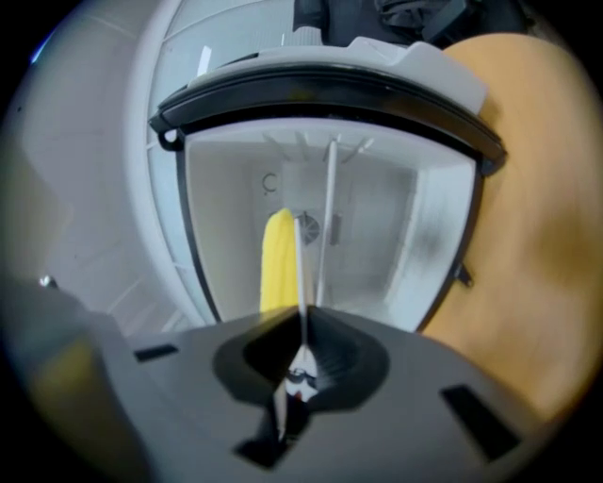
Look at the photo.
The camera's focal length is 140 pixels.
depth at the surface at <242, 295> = 30.4 centimeters
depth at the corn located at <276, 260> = 13.3 centimeters
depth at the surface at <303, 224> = 36.1 centimeters
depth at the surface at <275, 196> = 34.8 centimeters
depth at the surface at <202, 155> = 15.5 centimeters
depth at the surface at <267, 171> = 32.4 centimeters
